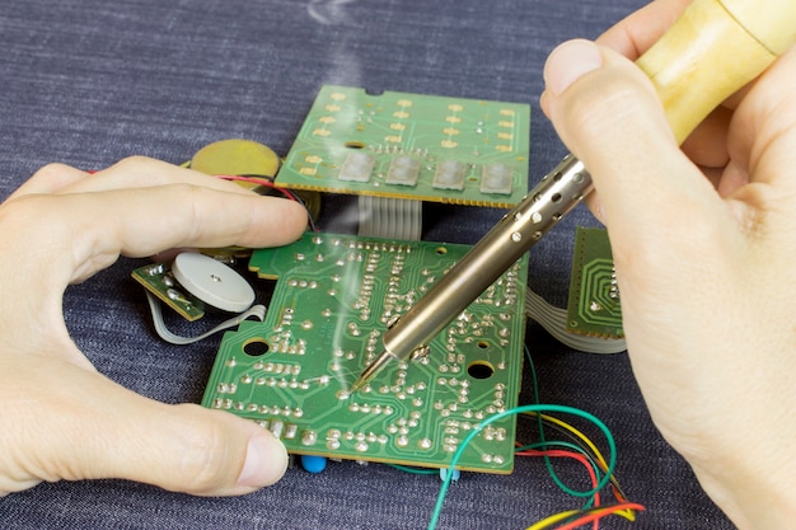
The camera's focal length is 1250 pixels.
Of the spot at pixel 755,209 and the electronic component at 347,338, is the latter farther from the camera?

yes

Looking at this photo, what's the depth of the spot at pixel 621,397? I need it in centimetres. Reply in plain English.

The spot at pixel 621,397 is at a depth of 42.9 cm.

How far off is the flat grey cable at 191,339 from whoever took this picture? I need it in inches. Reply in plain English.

The flat grey cable at 191,339 is at a depth of 17.2 in.

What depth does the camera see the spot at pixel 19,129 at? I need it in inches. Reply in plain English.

Along the camera's viewing axis, the spot at pixel 19,129 is 21.2 in out.

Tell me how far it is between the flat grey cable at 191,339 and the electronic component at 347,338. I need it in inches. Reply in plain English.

distance from the flat grey cable at 191,339 to the electronic component at 347,338 is roughly 2.2 in

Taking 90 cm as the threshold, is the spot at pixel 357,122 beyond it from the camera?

no

